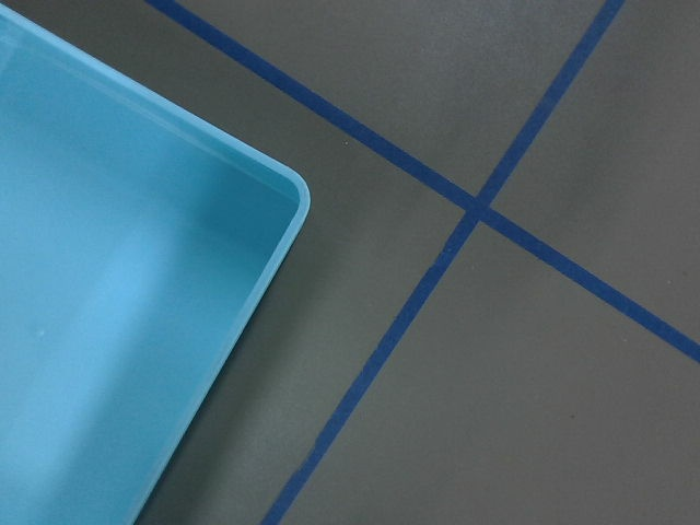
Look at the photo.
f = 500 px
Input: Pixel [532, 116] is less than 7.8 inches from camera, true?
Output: No
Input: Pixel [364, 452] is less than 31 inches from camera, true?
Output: Yes
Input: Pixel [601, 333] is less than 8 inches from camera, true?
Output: No
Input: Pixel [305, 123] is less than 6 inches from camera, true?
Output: No
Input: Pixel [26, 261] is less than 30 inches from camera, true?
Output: Yes
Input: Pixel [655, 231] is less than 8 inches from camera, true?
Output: No
